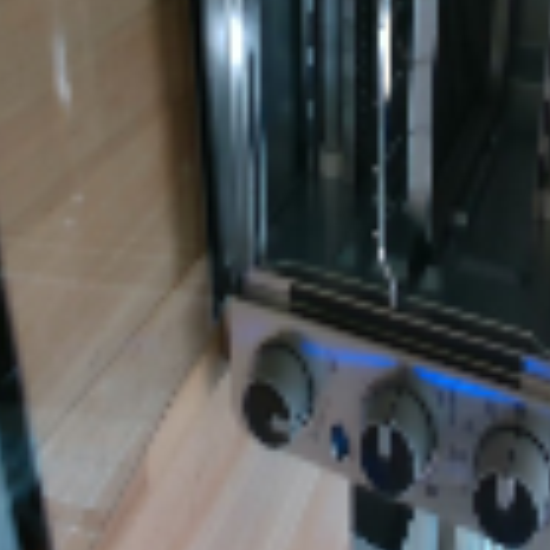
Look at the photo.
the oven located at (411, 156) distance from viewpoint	35.6 cm
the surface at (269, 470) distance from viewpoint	53.6 cm
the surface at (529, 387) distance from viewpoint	33.5 cm
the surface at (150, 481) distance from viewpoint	38.8 cm
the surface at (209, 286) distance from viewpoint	41.5 cm
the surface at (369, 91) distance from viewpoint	44.7 cm
